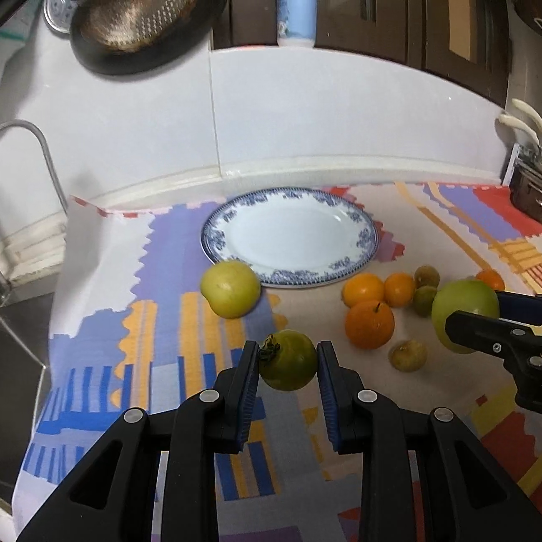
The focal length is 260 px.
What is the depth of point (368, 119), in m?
0.350
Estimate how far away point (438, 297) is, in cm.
14.1
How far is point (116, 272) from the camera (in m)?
0.272
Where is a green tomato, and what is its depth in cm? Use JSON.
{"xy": [289, 366], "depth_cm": 10.6}
